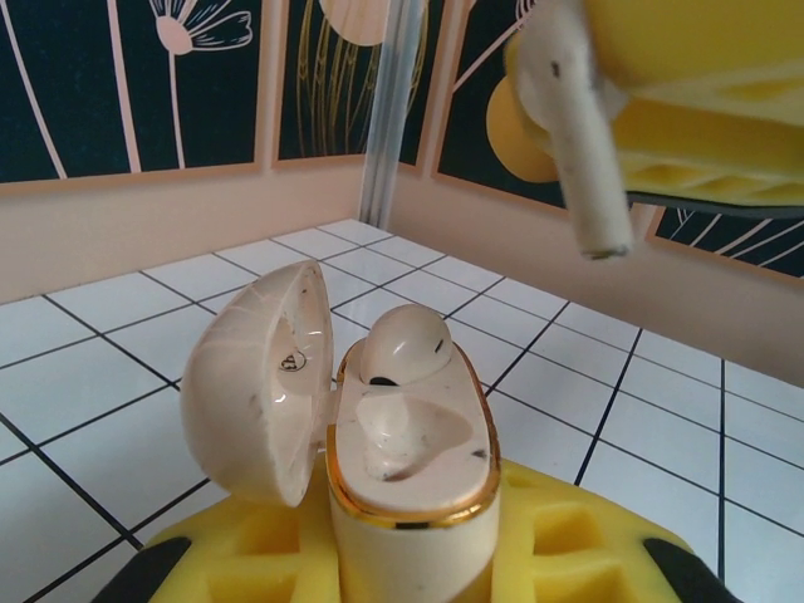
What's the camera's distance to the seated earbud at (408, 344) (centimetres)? Depth: 8.2 cm.
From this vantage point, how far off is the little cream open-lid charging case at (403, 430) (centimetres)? I'd say 7.1 cm.
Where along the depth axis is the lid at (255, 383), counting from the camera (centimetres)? I'd say 5.6 cm.
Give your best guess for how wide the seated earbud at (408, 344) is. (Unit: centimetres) 1.5 cm or so.
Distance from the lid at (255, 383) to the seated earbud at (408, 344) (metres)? Roughly 0.032 m.
